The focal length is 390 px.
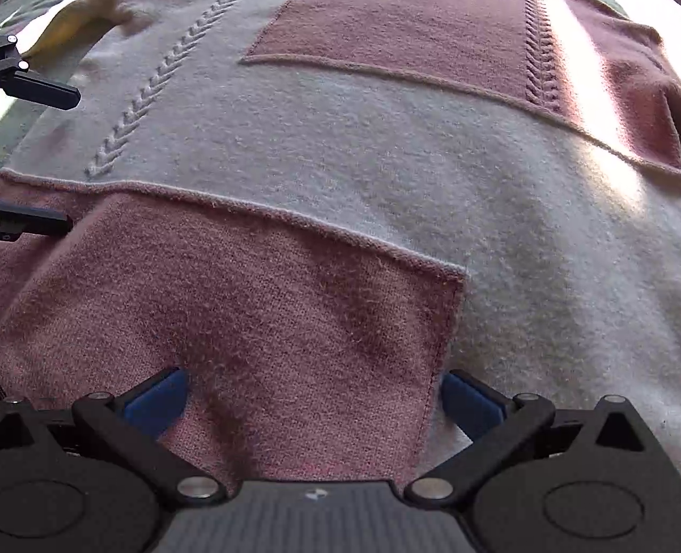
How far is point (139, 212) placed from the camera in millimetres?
167

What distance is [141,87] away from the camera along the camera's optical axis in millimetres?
209

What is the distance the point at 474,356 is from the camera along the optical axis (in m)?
0.140

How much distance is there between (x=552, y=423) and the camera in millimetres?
80

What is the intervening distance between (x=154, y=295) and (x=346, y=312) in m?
0.079

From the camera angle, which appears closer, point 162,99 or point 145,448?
point 145,448

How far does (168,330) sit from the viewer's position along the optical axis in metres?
0.146

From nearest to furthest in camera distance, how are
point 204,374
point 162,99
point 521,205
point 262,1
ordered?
1. point 204,374
2. point 521,205
3. point 162,99
4. point 262,1

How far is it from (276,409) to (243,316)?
0.121ft

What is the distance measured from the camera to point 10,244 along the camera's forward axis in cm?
16.9

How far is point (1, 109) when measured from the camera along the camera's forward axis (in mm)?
236

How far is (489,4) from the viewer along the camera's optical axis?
0.229m

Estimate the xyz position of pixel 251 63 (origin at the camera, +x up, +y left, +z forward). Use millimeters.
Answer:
(125, 51, 204)

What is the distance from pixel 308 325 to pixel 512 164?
0.118 m

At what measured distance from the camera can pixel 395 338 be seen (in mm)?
142

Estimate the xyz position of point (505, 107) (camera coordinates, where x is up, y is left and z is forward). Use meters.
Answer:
(0.088, -0.087, 0.182)

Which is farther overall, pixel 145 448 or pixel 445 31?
pixel 445 31

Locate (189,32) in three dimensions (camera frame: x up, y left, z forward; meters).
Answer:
(0.175, 0.105, 0.229)

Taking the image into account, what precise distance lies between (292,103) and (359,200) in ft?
0.225

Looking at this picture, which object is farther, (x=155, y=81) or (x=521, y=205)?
(x=155, y=81)

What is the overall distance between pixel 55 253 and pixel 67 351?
55mm

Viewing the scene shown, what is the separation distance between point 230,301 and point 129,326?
0.152 ft

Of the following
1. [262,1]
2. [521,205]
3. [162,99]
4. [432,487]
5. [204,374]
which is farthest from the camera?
[262,1]
